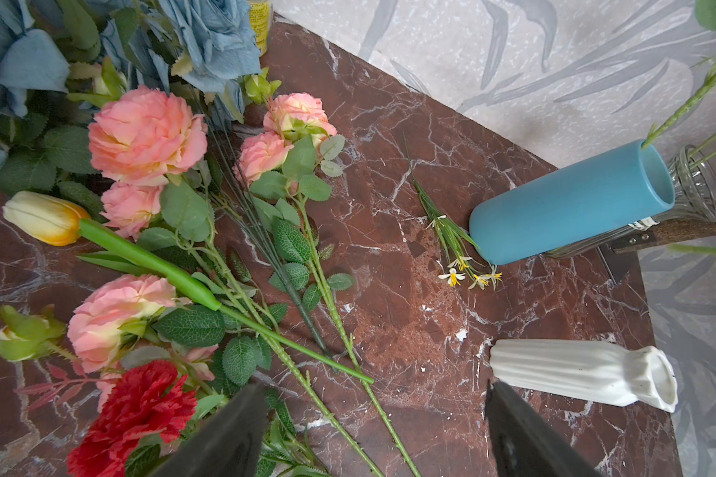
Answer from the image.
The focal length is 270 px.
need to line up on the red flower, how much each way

left: 13.5 centimetres; down: 6.5 centimetres

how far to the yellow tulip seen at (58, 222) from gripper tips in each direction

left: 23.8 centimetres; up: 0.8 centimetres; forward: 12.7 centimetres

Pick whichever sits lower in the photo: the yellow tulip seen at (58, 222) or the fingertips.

the fingertips

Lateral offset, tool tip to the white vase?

right: 22.2 centimetres

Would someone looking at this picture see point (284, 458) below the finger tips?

yes

